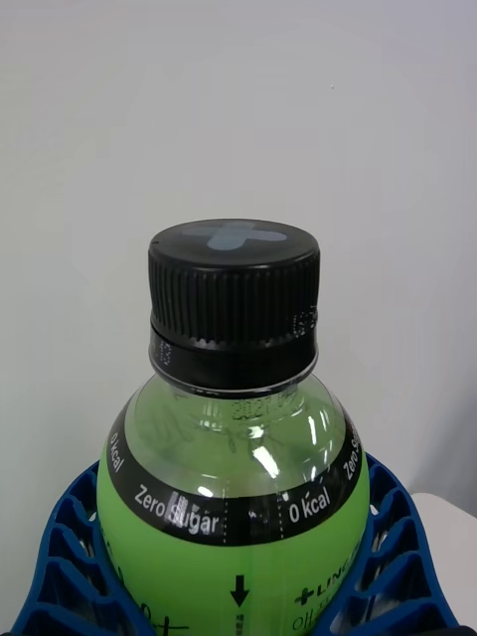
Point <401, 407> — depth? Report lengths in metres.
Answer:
The depth is 0.460 metres.
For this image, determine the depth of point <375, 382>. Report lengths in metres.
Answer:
Approximately 0.396 metres.
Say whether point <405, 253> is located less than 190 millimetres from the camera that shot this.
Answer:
no
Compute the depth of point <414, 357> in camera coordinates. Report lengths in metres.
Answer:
Maybe 0.439 metres.
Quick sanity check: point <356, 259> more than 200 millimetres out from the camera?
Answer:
yes
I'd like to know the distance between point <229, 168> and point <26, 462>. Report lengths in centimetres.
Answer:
Looks like 19.9 centimetres.
